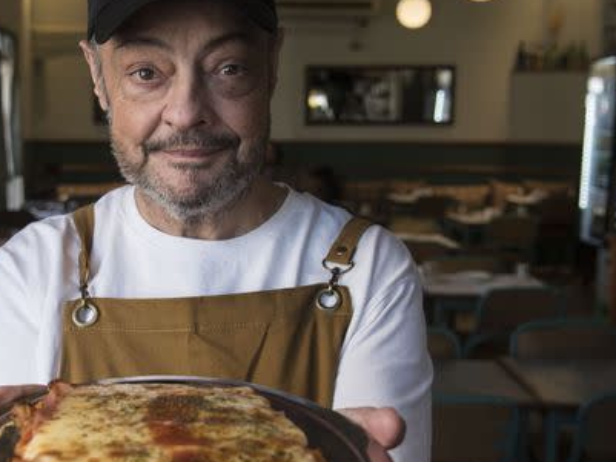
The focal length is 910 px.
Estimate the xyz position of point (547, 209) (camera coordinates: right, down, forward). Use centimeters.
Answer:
(280, -25, 1120)

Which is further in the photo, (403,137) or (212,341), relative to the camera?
(403,137)

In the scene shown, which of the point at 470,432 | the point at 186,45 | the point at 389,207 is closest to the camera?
the point at 186,45

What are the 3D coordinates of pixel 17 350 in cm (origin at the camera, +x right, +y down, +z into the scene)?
(-40, 16, 122)

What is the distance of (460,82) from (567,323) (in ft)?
29.4

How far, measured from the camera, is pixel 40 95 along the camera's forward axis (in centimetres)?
1221

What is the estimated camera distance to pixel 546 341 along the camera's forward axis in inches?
166

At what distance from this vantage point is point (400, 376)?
122cm

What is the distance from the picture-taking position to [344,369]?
123cm

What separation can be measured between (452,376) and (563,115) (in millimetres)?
9594

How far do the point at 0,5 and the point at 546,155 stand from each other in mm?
7344

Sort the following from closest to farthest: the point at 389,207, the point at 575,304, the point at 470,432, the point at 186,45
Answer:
the point at 186,45 < the point at 470,432 < the point at 575,304 < the point at 389,207

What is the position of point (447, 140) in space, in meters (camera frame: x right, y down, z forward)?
(1.90, -1.25, 12.92)

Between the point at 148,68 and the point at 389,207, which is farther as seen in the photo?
the point at 389,207

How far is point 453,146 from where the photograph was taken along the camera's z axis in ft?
42.5

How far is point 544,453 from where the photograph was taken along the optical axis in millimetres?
3546

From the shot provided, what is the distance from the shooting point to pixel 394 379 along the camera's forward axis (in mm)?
1208

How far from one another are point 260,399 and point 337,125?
11.8 meters

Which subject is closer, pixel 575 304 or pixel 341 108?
pixel 575 304

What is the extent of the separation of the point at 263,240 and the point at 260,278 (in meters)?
0.06

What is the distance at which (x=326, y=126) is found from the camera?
12.7 m

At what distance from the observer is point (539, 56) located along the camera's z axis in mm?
12611

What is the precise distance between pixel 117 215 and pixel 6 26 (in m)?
9.54
